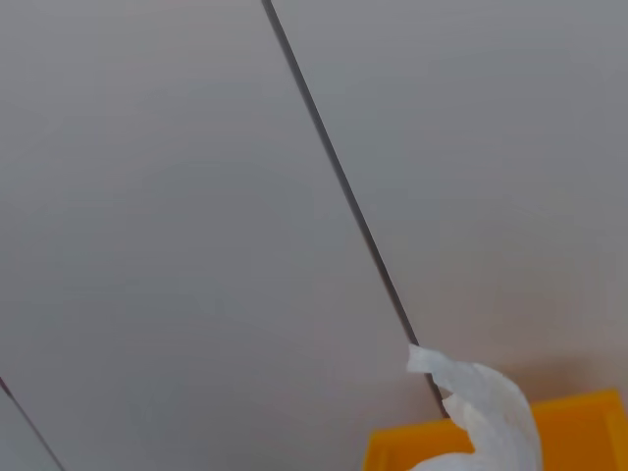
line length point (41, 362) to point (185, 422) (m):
0.14
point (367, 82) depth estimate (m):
0.35
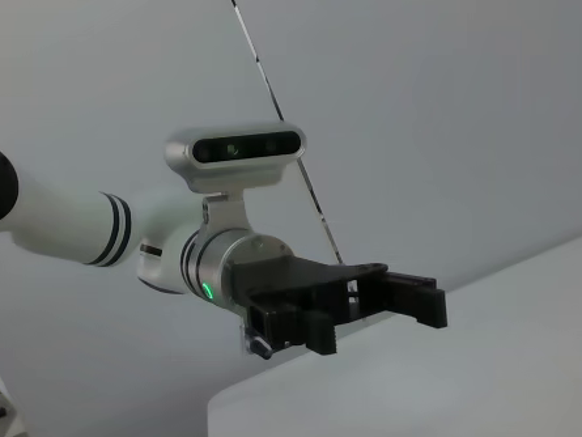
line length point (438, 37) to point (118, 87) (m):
0.36
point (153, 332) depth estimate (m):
0.92
